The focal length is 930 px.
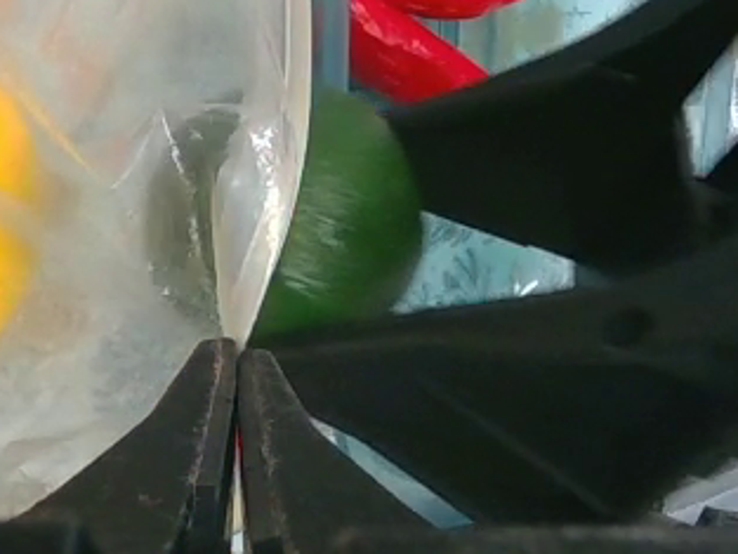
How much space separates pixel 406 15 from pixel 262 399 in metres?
0.28

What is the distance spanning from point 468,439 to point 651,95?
9.8 cm

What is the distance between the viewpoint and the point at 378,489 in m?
0.09

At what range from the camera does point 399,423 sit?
0.636 ft

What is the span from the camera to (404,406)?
0.624 ft

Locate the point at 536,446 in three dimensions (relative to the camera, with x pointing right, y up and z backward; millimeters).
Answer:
(32, -33, -188)

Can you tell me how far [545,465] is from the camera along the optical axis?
19.0 cm

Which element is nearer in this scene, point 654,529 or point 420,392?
point 654,529

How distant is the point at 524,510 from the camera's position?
19.7cm

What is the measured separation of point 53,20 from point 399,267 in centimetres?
15.2

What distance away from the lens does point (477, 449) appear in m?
0.19

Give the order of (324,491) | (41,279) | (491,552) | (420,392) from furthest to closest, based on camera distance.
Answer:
(41,279)
(420,392)
(324,491)
(491,552)

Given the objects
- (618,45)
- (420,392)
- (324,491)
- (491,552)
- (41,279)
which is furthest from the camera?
(41,279)

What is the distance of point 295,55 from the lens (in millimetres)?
188

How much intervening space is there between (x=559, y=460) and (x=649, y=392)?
26 millimetres

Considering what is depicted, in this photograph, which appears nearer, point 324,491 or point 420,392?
point 324,491

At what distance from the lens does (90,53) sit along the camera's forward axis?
282mm

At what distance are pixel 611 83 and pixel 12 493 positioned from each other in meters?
0.23

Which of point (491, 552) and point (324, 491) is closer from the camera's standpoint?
point (491, 552)

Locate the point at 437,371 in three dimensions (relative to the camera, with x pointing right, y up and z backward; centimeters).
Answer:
(1.3, -1.8, -18.2)

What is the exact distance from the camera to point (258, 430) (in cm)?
10.4

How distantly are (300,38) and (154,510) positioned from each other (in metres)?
0.13

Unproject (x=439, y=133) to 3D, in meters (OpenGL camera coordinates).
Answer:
(0.018, 0.037, -0.242)
